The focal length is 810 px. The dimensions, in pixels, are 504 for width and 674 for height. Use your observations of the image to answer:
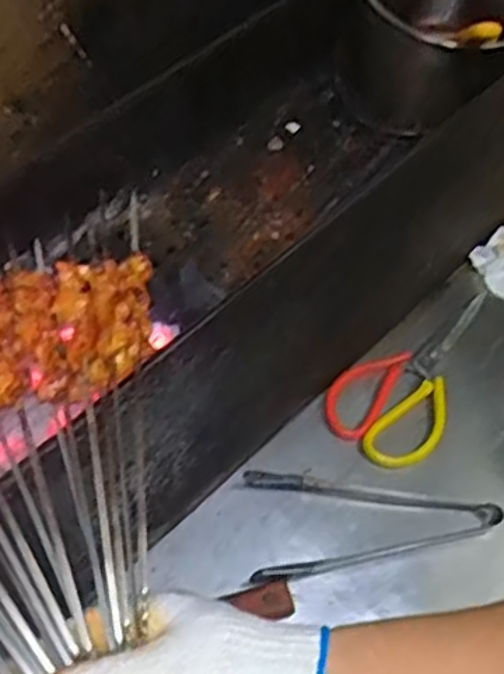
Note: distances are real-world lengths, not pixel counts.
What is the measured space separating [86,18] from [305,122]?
0.41 meters

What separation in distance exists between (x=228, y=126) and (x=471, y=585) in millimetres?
468

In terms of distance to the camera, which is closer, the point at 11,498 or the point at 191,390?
the point at 11,498

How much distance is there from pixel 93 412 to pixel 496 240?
0.56m

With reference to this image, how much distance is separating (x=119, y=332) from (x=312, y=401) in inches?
13.00

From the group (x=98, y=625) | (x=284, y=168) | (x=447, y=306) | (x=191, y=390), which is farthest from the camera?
(x=447, y=306)

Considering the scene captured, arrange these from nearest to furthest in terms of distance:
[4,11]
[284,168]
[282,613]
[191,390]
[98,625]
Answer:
1. [98,625]
2. [191,390]
3. [282,613]
4. [284,168]
5. [4,11]

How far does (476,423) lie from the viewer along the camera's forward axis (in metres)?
0.75

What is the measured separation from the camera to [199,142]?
727 mm

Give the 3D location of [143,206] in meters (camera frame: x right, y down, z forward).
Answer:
(-0.090, -0.108, 0.690)

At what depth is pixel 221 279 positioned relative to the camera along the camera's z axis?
0.65m

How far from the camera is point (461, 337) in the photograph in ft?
2.63

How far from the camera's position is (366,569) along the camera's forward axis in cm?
67.1

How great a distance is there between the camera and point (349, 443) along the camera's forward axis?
0.75 meters

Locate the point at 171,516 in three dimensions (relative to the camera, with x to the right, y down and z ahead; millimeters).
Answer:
(-66, 147, 656)

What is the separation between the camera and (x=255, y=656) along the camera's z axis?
384 millimetres

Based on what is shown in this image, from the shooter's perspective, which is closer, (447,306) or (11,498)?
(11,498)

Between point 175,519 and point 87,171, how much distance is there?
0.945ft

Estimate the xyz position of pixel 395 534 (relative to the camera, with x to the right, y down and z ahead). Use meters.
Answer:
(0.126, 0.173, 0.691)

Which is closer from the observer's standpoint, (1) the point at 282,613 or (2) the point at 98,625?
(2) the point at 98,625

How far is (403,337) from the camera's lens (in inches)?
31.73

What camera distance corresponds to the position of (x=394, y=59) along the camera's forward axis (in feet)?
2.50
